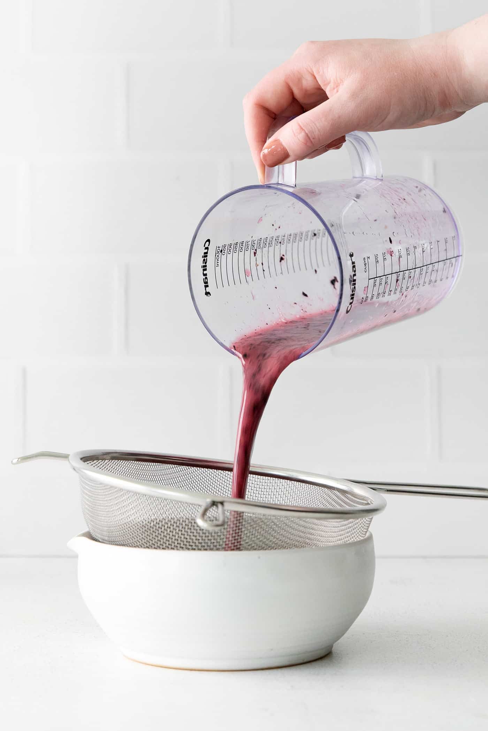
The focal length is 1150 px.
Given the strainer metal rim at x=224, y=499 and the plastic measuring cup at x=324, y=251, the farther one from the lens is the plastic measuring cup.
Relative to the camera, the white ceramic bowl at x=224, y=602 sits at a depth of 60.9 centimeters.
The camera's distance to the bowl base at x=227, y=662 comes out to 62.9 centimeters.
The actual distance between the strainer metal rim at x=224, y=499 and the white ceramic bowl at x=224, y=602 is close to 6.0 centimeters.
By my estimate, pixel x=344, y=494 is 72.7 centimeters from the camera.
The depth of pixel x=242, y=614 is 61.0 centimeters.
